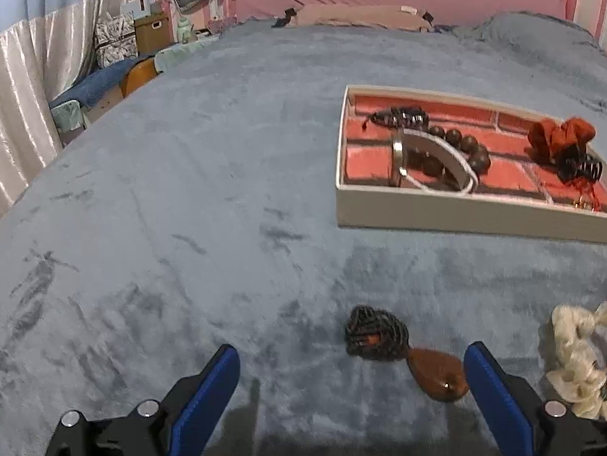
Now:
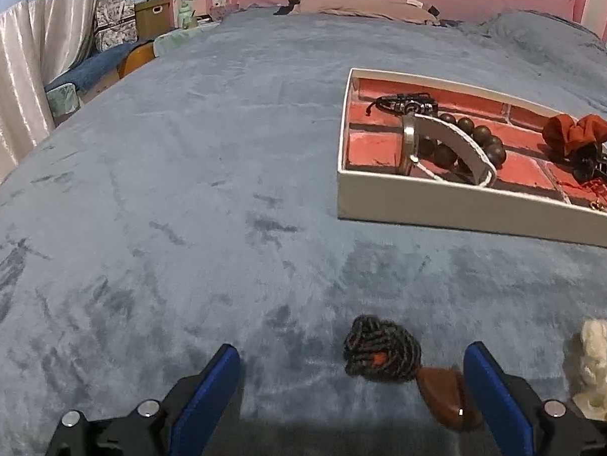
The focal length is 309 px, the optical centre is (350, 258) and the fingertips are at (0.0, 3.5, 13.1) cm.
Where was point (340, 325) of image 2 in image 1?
[341, 315]
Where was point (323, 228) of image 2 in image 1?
[326, 236]
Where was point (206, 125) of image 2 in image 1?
[214, 144]
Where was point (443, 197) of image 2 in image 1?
[430, 205]
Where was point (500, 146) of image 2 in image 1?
[485, 154]
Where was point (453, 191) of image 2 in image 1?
[438, 200]
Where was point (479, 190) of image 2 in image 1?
[461, 198]
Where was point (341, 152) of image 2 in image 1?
[339, 168]
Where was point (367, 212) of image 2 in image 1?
[363, 221]
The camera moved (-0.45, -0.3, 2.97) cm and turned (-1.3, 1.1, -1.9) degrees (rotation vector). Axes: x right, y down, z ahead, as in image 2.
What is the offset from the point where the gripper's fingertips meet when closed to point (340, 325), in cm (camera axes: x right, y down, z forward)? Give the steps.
Same point in image 1: (341, 315)
Lens distortion: small
With the camera's turn undone = (341, 315) rotated by (1.3, -1.1, 1.9) degrees = (333, 307)
Parallax in y = 307 − 325 = -18 px
Pixels from centre = 307 − 258 = 49 px
Depth = (focal length × move down − pixels from centre × move ahead) / parallax = (309 × (-0.3) − 49 × 2.97) / (-18) = (-92.7 − 145.53) / (-18) = -238.23 / (-18) = 13.2 cm
Right of the camera = (x − centre x) × depth / focal length = (340 − 350) × 13.2 / 309 = -0.4 cm
Down from the camera = (y − centre y) × depth / focal length = (325 − 258) × 13.2 / 309 = 2.9 cm
From the fingertips = (right, down, depth) − fingertips = (-0.4, 2.9, 13.2) − (0.0, 3.5, 13.1) = (-0.4, -0.6, 0.1) cm
Would closing now pinch that exact spot? yes
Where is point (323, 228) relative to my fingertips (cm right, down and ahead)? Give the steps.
Same point in image 1: (326, 236)
Lens distortion: small
With the camera's turn undone = (326, 236) rotated by (1.3, -1.1, 1.9) degrees = (321, 228)
Parallax in x = 321 − 323 = -2 px, too small to triangulate
Depth ≈ 18.2 cm
Right of the camera = (x − centre x) × depth / focal length = (323 − 350) × 18.2 / 309 = -1.6 cm
Down from the camera = (y − centre y) × depth / focal length = (228 − 258) × 18.2 / 309 = -1.8 cm
From the fingertips = (right, down, depth) − fingertips = (-1.6, -1.8, 18.2) − (0.0, 3.5, 13.1) = (-1.6, -5.3, 5.1) cm
Would closing now pinch that exact spot? no
